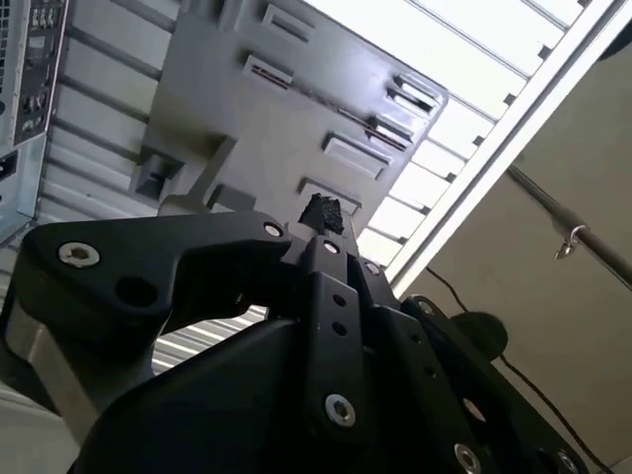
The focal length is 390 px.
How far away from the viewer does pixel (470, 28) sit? 297mm from the camera.
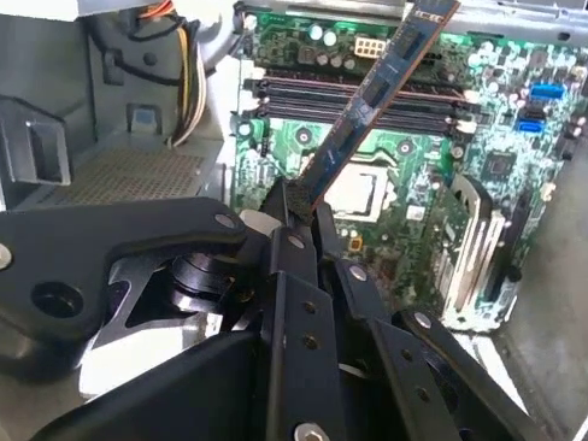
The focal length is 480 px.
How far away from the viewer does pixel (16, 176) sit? 217mm from the camera.
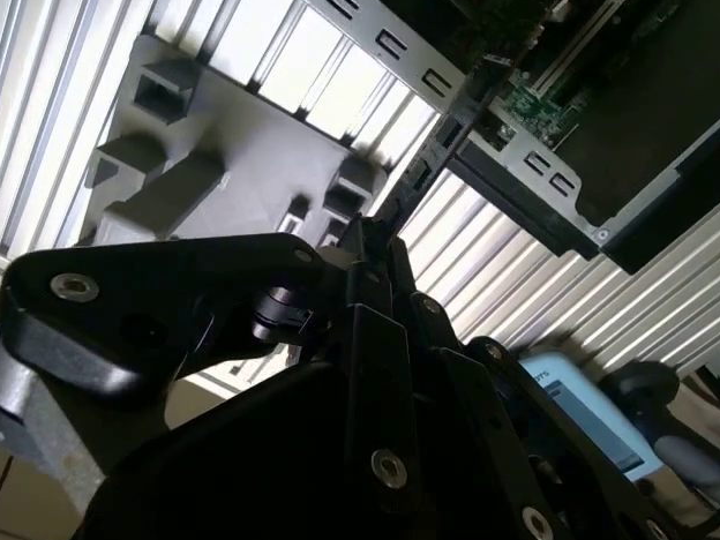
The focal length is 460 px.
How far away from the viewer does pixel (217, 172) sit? 347mm from the camera.
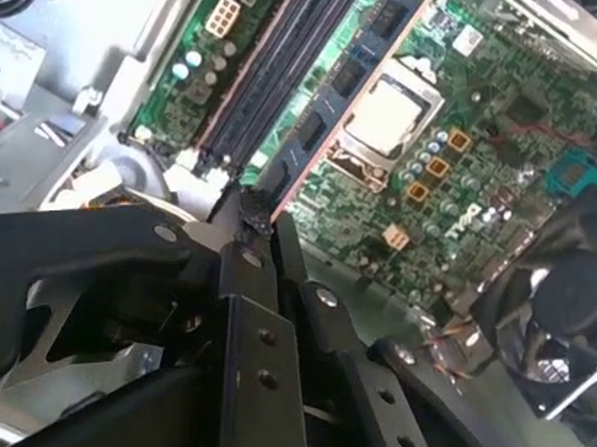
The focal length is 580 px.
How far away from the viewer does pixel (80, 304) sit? 98mm from the camera.
